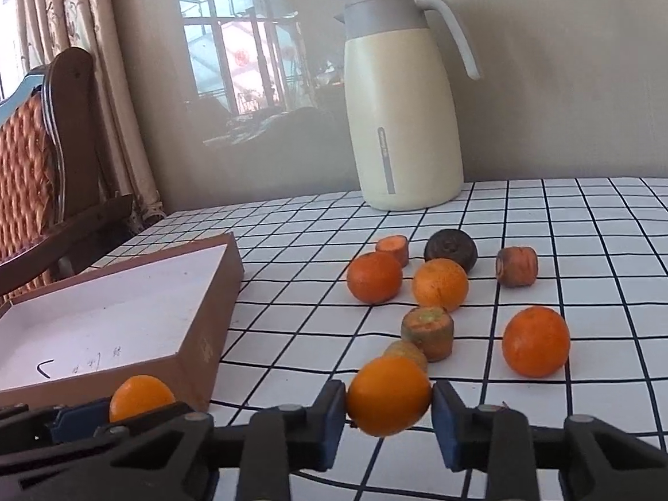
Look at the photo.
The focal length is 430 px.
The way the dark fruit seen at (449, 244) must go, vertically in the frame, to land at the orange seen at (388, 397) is down.
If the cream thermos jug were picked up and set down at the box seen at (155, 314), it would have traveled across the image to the left.
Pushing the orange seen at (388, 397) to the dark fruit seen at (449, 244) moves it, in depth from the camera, farther
